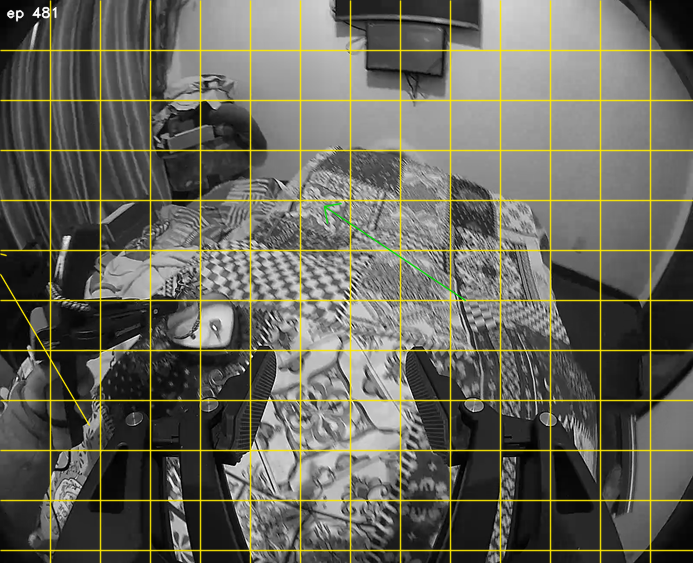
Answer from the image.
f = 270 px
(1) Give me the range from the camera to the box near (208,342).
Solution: 0.287 metres
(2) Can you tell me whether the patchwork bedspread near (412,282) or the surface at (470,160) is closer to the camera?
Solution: the patchwork bedspread near (412,282)
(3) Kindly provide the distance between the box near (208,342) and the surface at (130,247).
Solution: 0.784 metres
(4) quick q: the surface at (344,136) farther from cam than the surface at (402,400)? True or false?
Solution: true
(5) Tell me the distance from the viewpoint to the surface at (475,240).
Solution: 0.592 metres
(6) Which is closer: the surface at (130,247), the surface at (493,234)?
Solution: the surface at (493,234)
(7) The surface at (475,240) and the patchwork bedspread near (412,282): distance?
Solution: 0.305 metres
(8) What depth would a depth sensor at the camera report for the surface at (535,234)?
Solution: 0.587 metres
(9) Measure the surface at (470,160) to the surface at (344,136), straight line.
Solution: 0.734 metres
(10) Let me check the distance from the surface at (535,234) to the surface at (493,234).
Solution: 0.150 metres
